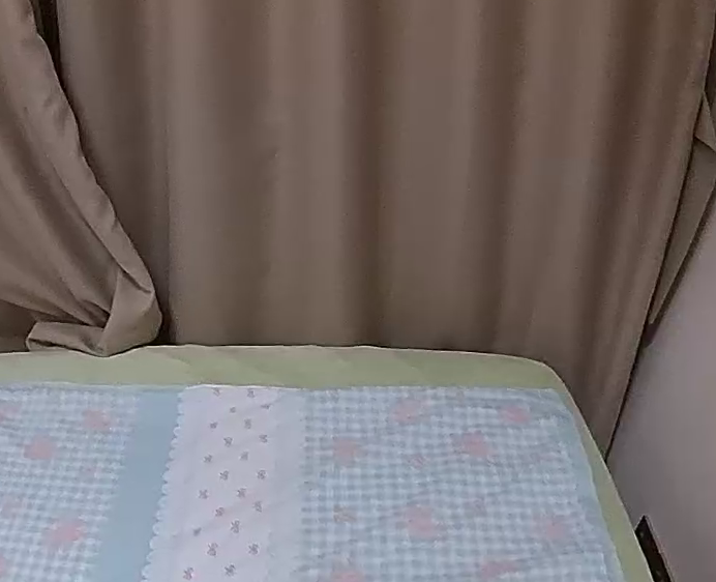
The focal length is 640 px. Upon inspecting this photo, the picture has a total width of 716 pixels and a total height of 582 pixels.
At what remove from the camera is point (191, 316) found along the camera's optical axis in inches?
40.69

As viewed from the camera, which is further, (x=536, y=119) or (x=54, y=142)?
(x=536, y=119)

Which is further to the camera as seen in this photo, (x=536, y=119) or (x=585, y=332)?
(x=585, y=332)

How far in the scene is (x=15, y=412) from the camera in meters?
0.836

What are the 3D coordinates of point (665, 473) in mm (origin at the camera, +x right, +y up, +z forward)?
(513, -269, 926)

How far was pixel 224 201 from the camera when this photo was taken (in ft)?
3.118

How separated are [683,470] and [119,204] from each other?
0.963 meters

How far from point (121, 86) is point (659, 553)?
1.104 metres

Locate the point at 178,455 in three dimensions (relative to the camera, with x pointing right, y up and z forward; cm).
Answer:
(-23.6, -21.1, 78.8)

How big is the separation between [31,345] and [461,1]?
907 mm

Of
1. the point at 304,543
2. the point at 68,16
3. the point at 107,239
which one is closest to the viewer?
the point at 304,543

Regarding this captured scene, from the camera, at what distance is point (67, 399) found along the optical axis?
868 millimetres

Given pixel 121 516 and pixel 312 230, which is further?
pixel 312 230

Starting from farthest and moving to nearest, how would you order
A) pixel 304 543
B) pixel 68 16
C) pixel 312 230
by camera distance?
pixel 312 230
pixel 68 16
pixel 304 543

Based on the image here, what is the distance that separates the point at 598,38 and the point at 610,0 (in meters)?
0.063

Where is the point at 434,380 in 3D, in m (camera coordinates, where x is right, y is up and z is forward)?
(0.117, -0.135, 0.968)

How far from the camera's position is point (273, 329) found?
108.3cm

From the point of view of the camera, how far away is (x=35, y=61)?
28.84 inches

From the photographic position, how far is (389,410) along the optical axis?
2.893ft

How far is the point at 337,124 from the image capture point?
89.7 cm

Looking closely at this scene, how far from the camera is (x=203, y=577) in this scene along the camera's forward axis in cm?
63.1

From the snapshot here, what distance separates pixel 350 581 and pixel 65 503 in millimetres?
375

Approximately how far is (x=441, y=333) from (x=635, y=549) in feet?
1.709
